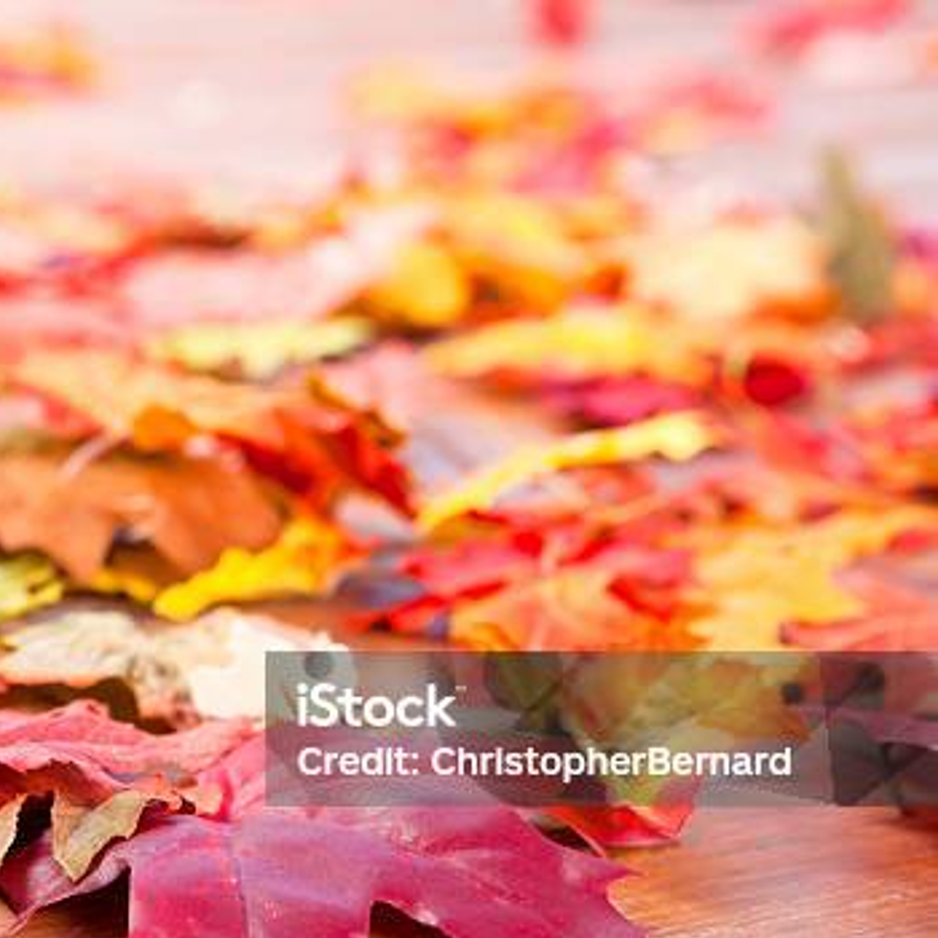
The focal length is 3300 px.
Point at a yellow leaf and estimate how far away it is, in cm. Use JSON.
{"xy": [572, 456], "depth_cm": 64.8}
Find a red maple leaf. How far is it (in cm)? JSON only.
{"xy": [336, 888], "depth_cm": 51.8}
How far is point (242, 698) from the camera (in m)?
0.594
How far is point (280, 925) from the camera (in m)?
0.511
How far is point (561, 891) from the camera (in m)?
0.528
